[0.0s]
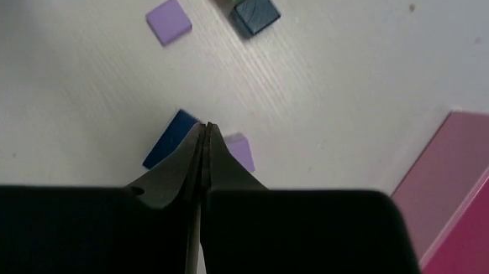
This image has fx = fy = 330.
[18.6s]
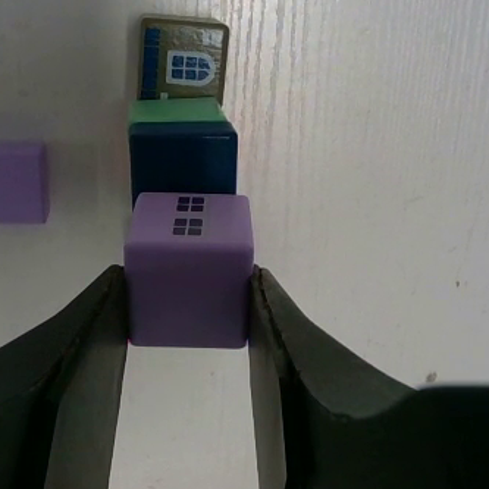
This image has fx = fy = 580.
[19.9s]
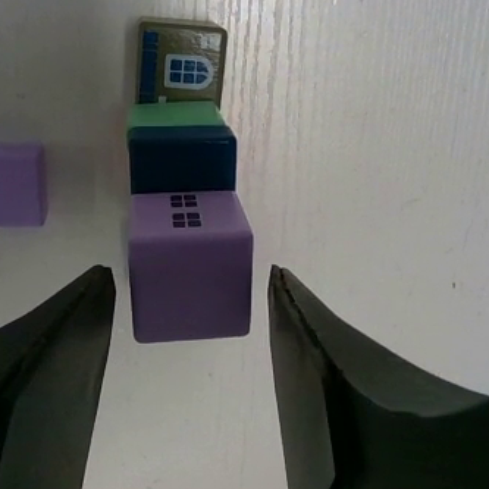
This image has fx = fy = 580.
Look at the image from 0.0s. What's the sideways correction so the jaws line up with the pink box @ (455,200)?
Maybe 0.186 m right.

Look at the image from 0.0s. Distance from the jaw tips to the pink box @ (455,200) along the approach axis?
0.014 m in the pointing direction.

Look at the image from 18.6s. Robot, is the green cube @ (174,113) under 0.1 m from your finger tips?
yes

